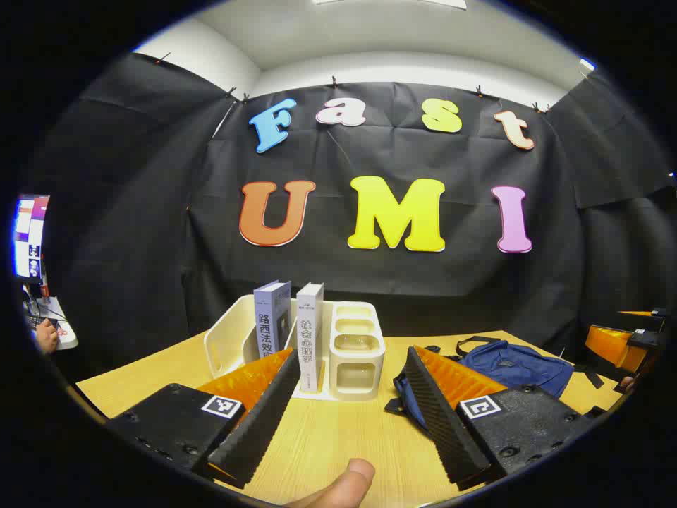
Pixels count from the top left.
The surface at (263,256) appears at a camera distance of 30.2 inches.
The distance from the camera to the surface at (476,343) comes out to 23.0 inches.
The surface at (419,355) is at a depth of 4.8 inches.
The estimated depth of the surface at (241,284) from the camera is 30.2 inches.
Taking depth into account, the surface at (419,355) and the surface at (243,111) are 50.5 inches apart.
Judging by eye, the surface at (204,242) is 30.6 inches from the camera.
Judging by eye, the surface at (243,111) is 33.2 inches from the camera.
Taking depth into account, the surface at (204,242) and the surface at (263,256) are 10.8 inches apart.
